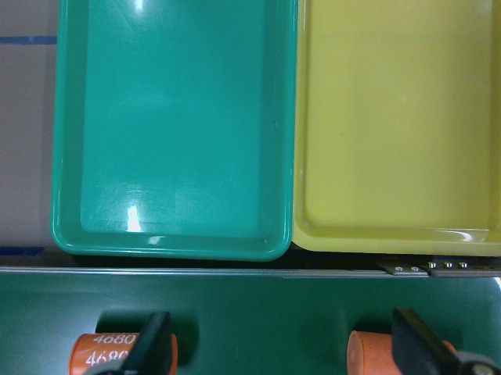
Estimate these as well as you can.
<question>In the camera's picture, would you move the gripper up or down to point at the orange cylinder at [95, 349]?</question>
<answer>down</answer>
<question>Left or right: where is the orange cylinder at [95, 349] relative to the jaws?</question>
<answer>left</answer>
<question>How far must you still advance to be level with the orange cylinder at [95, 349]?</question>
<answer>129 millimeters</answer>
